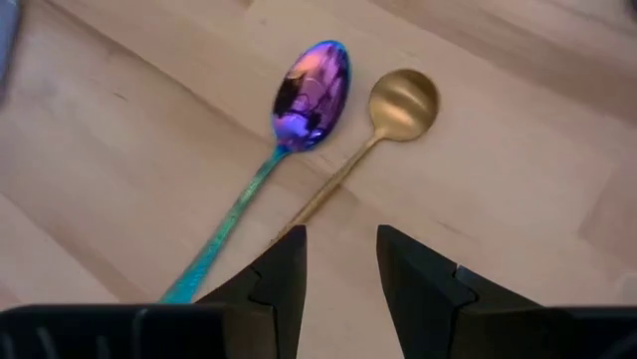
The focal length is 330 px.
Sideways adjustment for the purple spoon at pixel (290, 141)? Answer in inches. -> 1.0 inches to the left
What distance separates the gold spoon at pixel (373, 141) from the camera? Answer in inches. -> 7.5 inches
Give the vertical distance between the gripper's pointing direction and the gold spoon at pixel (373, 141) in the hand-mounted camera view. Answer in inches. -> 0.4 inches up
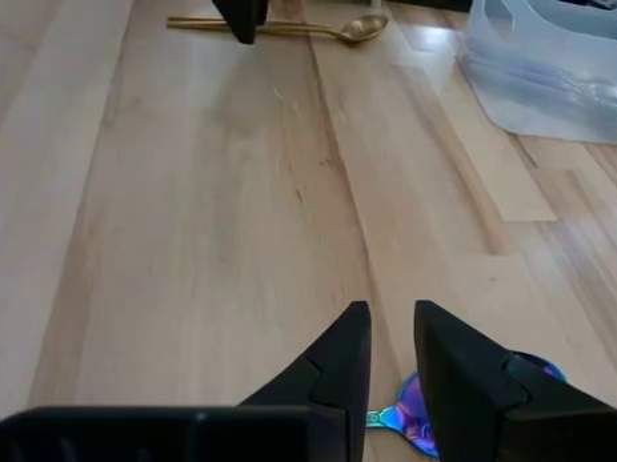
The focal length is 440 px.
Sideways adjustment for the gold spoon at pixel (283, 27)? Answer in inches. -> 2.9 inches to the left
What distance separates the gold spoon at pixel (283, 27) from the camera? Answer in inches. -> 14.2 inches
Give the vertical distance between the gripper's pointing direction and the gold spoon at pixel (283, 27) in the hand-mounted camera view. Answer in inches. -> 3.8 inches up
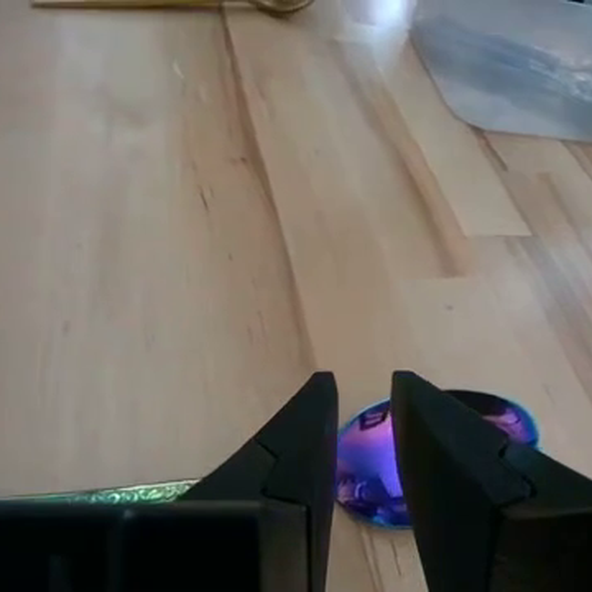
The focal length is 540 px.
Sideways adjustment for the purple spoon at pixel (377, 466)? Answer in inches. -> 0.3 inches to the right
What distance separates the purple spoon at pixel (377, 466) from the camera? Answer in inches. -> 6.4 inches
Give the vertical distance between the gripper's pointing direction and the purple spoon at pixel (377, 466) in the hand-mounted camera view. Answer in inches. -> 2.0 inches down
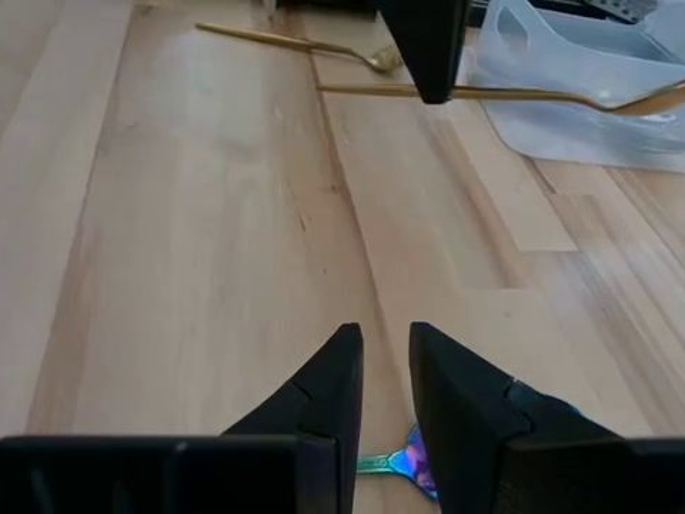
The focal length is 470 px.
Sideways adjustment for the gold spoon at pixel (538, 94)? Answer in inches. -> 4.6 inches to the right
What distance separates the gold spoon at pixel (538, 94) from the camera? Answer in inches. -> 12.3 inches
Give the vertical distance between the gripper's pointing direction and the gold spoon at pixel (538, 94) in the hand-mounted camera view. Answer in inches. -> 2.0 inches up
